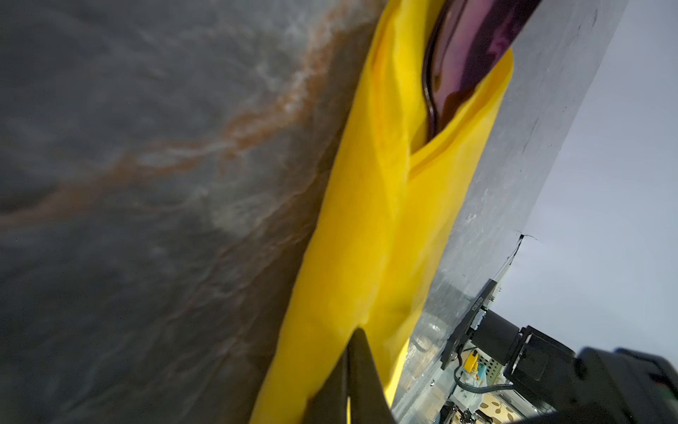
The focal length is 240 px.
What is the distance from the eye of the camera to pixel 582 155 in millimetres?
475

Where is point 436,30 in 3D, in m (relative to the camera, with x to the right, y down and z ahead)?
(0.024, -0.044, 0.063)

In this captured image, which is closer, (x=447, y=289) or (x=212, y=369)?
(x=212, y=369)

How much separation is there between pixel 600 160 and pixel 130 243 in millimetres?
690

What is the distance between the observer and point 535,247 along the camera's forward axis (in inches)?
23.04

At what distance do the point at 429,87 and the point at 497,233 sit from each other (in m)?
0.277

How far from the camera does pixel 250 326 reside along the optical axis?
6.4cm

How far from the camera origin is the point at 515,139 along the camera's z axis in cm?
18.7

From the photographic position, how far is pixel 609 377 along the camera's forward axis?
0.280 feet

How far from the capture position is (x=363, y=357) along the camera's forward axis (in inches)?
2.98

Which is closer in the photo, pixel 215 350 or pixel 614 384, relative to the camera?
pixel 215 350

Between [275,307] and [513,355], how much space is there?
428 millimetres

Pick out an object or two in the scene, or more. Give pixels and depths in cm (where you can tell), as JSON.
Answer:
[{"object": "paper napkin", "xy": [366, 220]}, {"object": "utensils", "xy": [470, 48], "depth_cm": 6.6}]

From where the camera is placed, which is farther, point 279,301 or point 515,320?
point 515,320

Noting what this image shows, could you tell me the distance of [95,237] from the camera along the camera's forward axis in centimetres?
3.6

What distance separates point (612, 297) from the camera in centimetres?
51.7

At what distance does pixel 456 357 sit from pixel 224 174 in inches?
18.52

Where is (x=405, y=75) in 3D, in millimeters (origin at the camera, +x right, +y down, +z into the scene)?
(16, -32, 62)
